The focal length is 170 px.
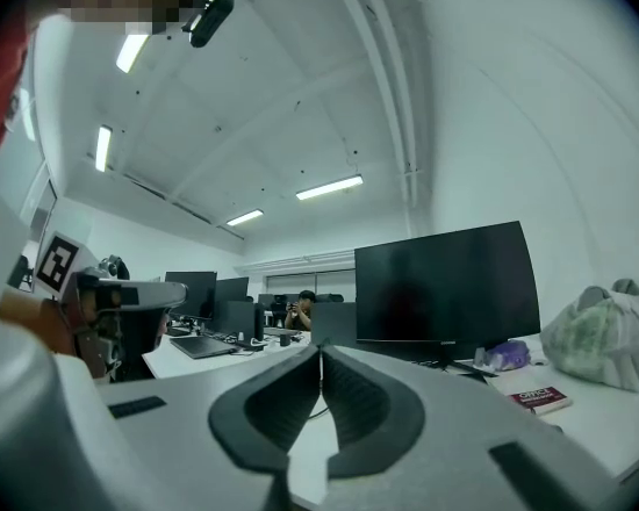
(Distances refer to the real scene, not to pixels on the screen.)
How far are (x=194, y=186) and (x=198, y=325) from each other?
12.165 ft

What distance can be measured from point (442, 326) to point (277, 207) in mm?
4432

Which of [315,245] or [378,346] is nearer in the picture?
[378,346]

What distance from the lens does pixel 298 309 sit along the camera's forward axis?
6.629 ft

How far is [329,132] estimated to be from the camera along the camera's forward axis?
2.39 meters

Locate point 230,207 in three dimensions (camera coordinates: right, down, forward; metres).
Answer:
(-2.415, -1.325, 4.399)

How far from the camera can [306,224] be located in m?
4.66

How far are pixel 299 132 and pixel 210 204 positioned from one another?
10.860 feet

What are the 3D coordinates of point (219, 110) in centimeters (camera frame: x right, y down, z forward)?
(-147.8, -215.0, 195.7)

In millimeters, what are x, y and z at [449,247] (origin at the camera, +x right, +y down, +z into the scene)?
(432, -28, 506)

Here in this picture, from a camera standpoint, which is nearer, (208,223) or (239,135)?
(239,135)

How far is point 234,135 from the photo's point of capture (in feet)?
7.56

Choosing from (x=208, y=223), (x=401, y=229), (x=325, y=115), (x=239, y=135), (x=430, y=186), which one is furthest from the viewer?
(x=208, y=223)

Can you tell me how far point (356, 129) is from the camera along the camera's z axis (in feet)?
7.51

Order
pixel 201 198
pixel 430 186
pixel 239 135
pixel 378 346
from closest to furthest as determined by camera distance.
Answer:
pixel 378 346 < pixel 239 135 < pixel 430 186 < pixel 201 198

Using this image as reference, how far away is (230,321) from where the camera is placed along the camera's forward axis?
3.584 ft

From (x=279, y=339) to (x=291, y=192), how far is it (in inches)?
136.92

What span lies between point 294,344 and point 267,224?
15.598 feet

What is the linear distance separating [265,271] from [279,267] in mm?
623

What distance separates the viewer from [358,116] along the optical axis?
207.8 centimetres

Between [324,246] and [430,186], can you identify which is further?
[324,246]

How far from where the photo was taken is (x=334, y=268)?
14.482ft

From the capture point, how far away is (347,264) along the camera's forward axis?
4095 mm
